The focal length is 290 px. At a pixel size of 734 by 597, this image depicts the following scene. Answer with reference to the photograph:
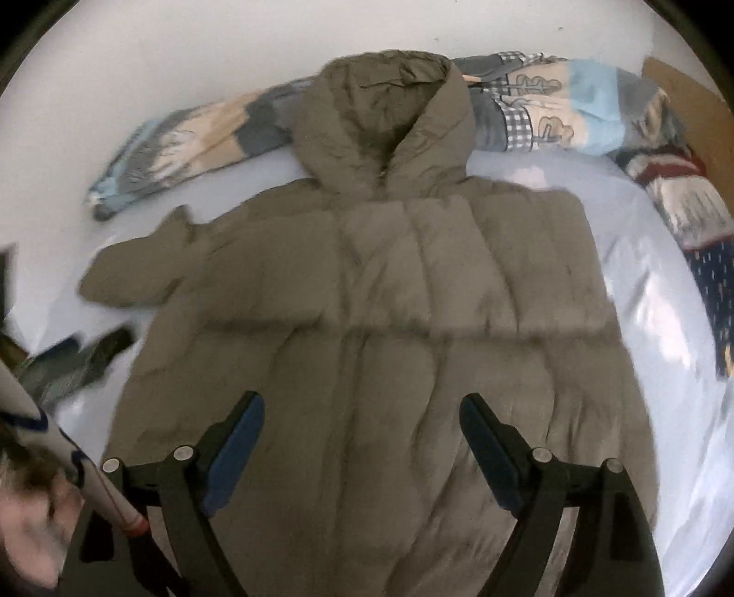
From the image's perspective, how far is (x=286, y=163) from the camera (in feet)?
1.65

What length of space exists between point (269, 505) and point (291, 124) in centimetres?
62.8

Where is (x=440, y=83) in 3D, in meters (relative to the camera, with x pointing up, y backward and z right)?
(0.319, -0.320, 0.109)

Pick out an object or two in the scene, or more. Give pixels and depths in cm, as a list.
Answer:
- jacket (390, 285): 22.9 cm

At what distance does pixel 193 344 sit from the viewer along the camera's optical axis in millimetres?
224

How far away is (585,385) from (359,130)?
17.13 inches

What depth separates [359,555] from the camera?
0.12 metres

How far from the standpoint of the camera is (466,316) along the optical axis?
0.21 metres

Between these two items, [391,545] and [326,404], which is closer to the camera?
[391,545]

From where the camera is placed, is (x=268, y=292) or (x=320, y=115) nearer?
(x=268, y=292)

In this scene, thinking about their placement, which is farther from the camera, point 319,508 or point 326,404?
point 326,404

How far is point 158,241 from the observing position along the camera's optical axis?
0.33 meters

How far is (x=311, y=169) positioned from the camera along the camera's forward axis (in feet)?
1.22

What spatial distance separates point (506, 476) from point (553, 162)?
1.902 ft

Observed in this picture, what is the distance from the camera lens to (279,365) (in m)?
0.20

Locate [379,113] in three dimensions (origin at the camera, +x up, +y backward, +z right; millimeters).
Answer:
(291, -377, 21)

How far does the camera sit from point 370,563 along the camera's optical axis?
11.6cm

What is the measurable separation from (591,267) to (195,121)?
91.0 cm
